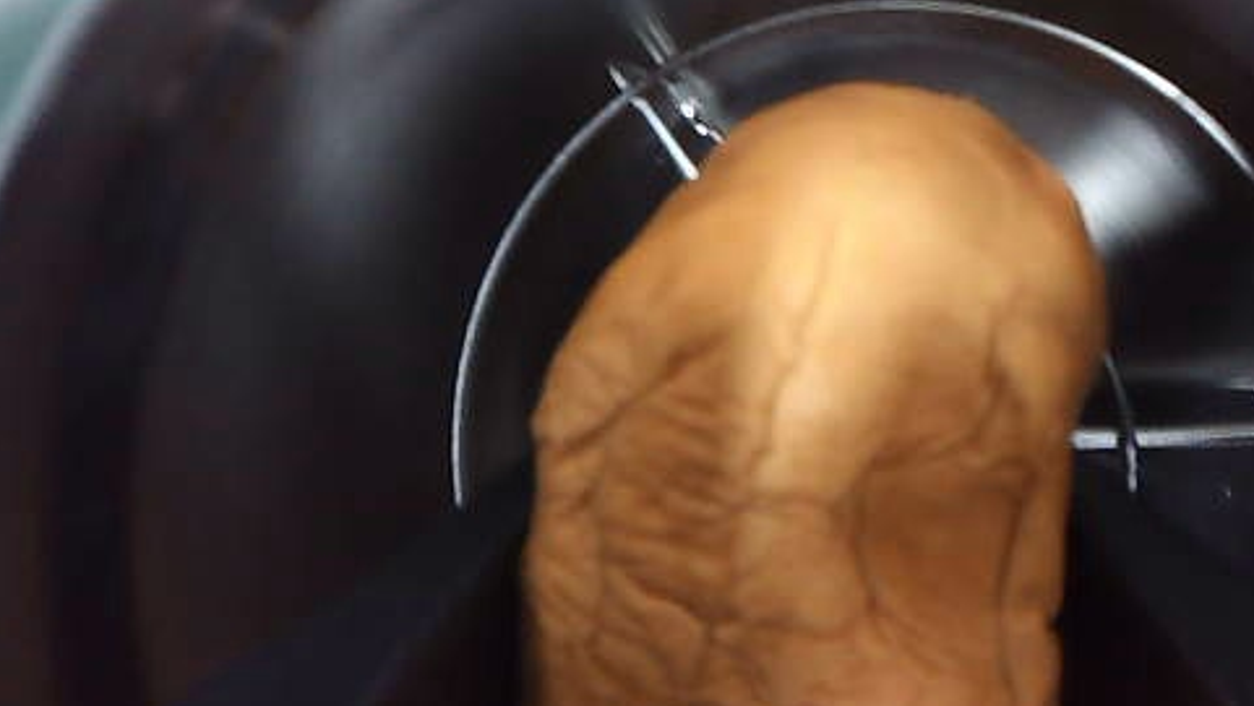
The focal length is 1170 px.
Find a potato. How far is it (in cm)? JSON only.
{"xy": [814, 462], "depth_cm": 9.0}
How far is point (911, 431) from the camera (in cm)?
9.1
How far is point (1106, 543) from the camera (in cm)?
9.7
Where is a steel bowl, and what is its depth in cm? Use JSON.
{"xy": [251, 230], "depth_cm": 13.6}
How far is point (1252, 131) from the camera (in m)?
0.164
